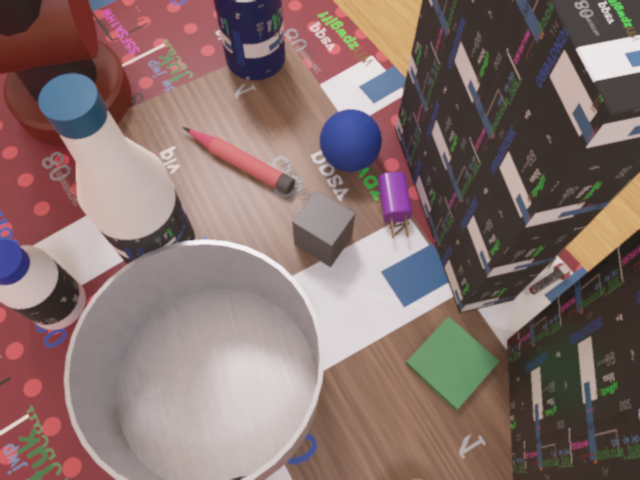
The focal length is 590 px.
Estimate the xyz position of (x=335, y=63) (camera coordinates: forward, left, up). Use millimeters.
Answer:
(607, -16, 182)

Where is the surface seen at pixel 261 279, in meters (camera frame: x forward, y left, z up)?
(0.458, 0.046, -0.031)

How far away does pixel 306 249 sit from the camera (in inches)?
20.20

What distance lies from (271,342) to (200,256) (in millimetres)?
98

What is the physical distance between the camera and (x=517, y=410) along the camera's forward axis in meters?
0.45

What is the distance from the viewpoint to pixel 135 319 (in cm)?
46.9

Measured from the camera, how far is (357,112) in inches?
20.36

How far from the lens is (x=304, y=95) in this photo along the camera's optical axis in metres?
0.59

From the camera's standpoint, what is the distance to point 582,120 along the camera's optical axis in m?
0.26

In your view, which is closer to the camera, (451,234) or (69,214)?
(451,234)

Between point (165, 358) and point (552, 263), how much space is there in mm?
342

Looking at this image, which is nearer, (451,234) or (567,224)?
(567,224)

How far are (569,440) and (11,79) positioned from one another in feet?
1.82

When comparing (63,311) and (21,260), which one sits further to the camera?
(63,311)

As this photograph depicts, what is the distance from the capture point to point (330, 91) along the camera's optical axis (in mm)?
593

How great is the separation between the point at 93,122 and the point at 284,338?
24.4 centimetres

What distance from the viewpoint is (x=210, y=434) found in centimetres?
45.4
